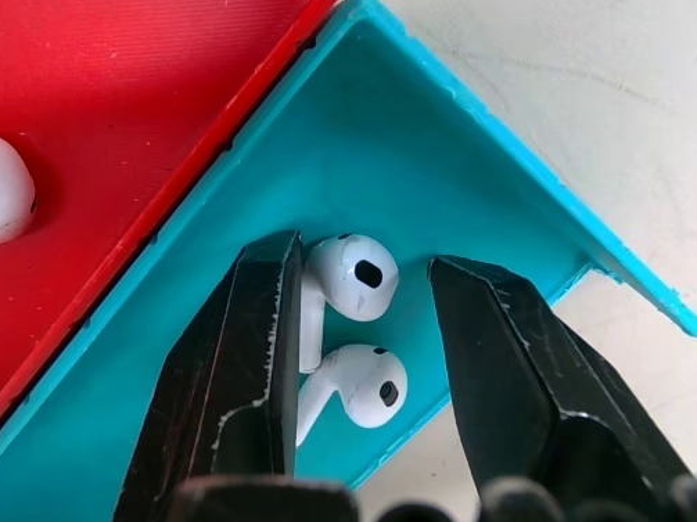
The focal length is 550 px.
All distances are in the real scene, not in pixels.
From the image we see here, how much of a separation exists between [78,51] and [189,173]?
35 millimetres

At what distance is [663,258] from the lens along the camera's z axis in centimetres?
11.5

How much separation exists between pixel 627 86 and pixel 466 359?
0.061 m

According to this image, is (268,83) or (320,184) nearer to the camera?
(268,83)

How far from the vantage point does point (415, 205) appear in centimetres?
10.2

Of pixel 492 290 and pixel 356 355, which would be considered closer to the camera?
pixel 492 290

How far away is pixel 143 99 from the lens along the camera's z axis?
0.288ft

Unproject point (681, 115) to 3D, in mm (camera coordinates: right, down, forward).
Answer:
(63, -28, 104)

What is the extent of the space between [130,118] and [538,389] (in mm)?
74

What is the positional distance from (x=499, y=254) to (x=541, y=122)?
0.026 m

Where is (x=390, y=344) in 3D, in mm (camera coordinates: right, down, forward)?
(8, 17, 114)

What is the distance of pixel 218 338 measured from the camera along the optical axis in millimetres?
68

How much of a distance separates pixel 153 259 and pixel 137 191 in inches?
1.09

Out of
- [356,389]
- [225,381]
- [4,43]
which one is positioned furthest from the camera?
[356,389]

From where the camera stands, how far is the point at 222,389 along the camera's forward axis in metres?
0.061

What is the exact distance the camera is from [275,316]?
2.79 inches

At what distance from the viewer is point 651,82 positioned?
10.1 centimetres

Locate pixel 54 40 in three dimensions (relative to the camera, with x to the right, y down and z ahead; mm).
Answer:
(-47, -35, 83)

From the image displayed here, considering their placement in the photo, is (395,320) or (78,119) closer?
(78,119)

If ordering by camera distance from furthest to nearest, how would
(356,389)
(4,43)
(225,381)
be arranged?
(356,389) → (4,43) → (225,381)

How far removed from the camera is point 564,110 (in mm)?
101

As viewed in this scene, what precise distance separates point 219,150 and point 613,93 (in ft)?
0.245

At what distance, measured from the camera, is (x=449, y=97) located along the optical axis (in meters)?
0.069
